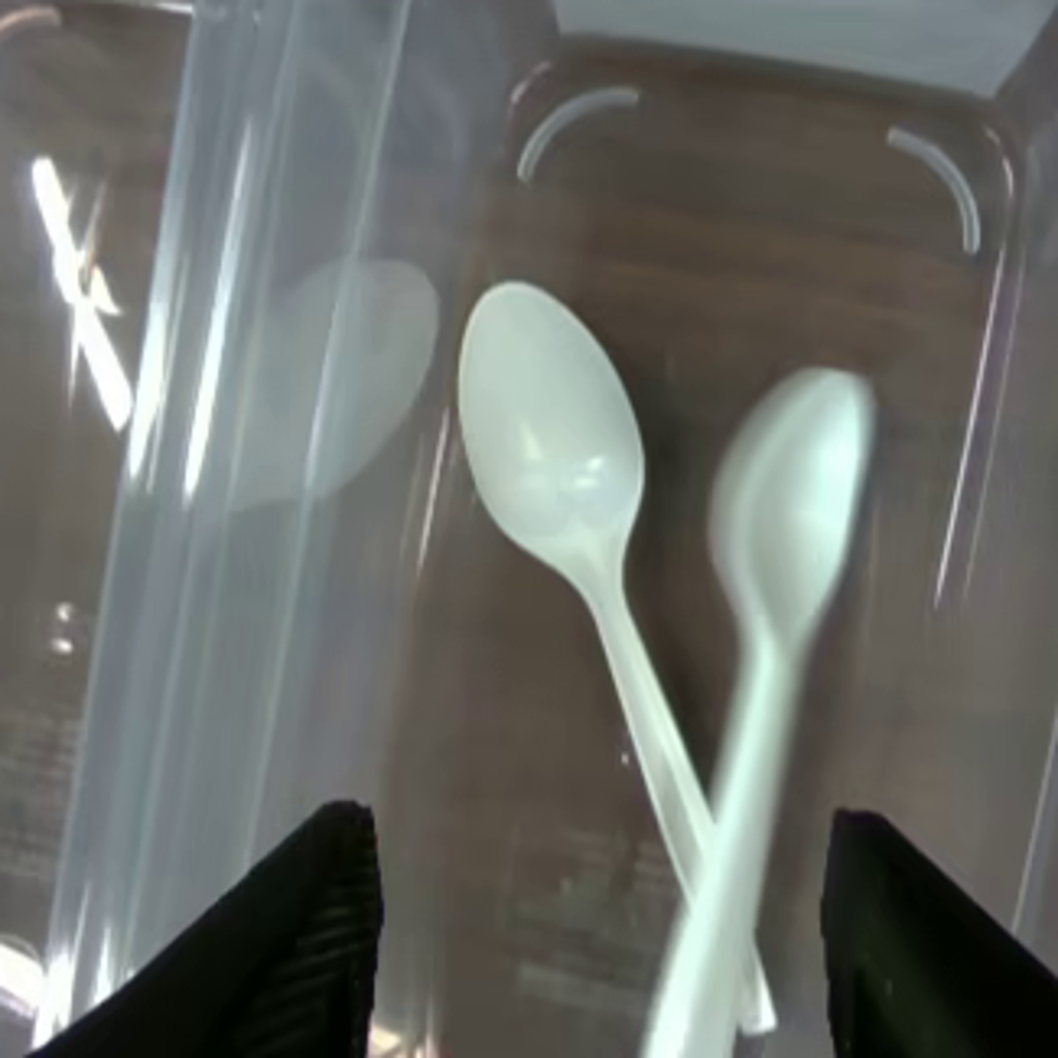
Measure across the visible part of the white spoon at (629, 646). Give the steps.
Physical size ≈ 13.3 cm
Edges: (494, 287), (706, 851)
Apparent size = √((706 − 494)² + (851 − 287)²) = 603 px
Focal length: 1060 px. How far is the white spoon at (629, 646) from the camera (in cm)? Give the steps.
Distance = focal length × physical size ÷ apparent size = 1060 × 13.3 ÷ 603 = 23.4 cm
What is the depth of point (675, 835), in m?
0.232
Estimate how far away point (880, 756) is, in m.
0.229
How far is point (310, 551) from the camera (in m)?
0.242
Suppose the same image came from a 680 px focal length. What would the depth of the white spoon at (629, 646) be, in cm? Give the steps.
Distance = focal length × physical size ÷ apparent size = 680 × 13.3 ÷ 603 = 15.0 cm
